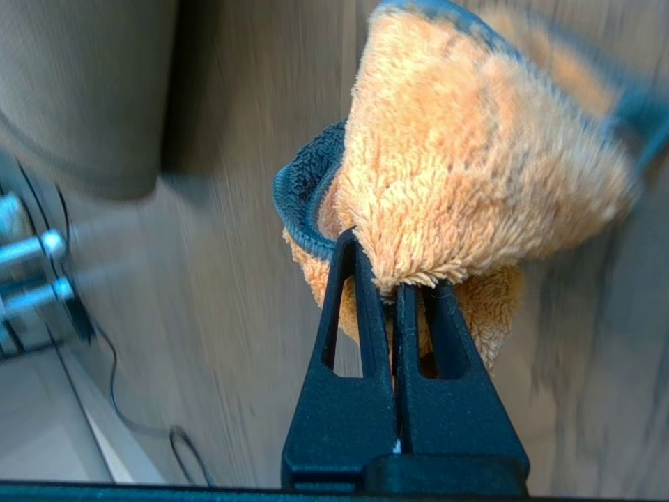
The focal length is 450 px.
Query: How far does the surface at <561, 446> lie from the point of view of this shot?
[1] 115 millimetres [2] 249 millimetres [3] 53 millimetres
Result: 2
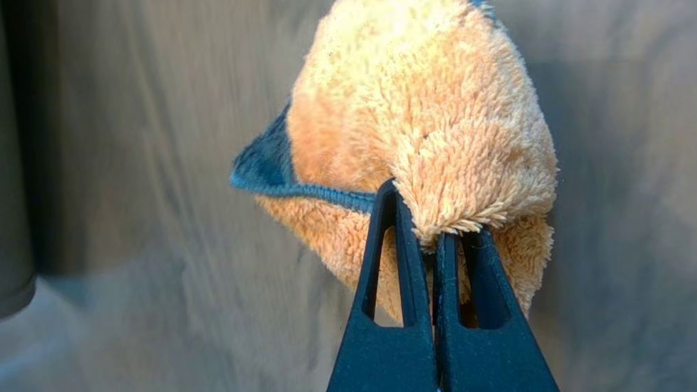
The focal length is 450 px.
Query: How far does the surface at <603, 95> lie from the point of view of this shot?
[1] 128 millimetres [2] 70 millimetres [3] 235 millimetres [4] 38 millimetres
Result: 1
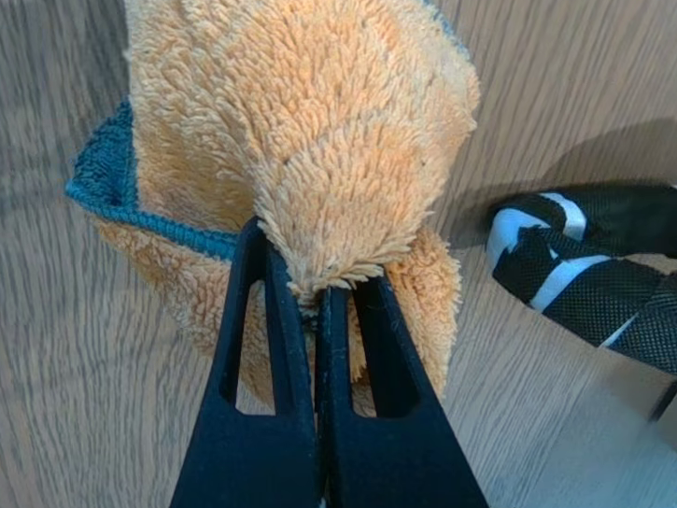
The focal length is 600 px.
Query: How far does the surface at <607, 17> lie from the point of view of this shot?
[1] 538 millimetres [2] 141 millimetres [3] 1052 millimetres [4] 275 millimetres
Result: 4
